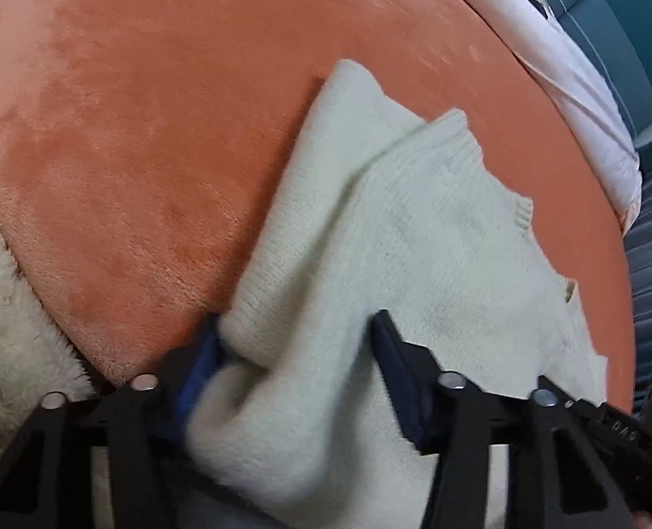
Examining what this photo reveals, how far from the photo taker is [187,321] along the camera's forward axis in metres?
0.113

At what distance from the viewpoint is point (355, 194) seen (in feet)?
0.480

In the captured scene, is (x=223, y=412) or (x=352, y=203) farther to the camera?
(x=352, y=203)

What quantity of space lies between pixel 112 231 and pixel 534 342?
0.291 m

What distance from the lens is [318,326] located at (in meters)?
0.112

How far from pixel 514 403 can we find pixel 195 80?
183 millimetres

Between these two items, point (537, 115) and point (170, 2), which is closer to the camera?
point (170, 2)

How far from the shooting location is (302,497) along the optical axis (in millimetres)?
100

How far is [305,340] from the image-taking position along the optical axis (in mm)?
109

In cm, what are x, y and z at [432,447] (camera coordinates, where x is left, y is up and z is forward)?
(-2.8, -4.6, 7.2)

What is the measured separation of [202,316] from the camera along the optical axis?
0.115 m

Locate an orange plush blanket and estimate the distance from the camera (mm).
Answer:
(170,108), 125 mm

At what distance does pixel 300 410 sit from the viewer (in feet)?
0.320

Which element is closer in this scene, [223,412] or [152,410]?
[152,410]

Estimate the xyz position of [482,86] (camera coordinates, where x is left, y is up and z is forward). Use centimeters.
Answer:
(-23.0, 24.6, 38.6)

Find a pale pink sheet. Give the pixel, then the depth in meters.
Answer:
(538, 28), 0.658 meters

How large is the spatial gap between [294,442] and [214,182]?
10.4 cm

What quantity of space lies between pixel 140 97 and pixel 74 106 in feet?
0.104

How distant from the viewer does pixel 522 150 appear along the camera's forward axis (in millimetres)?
396
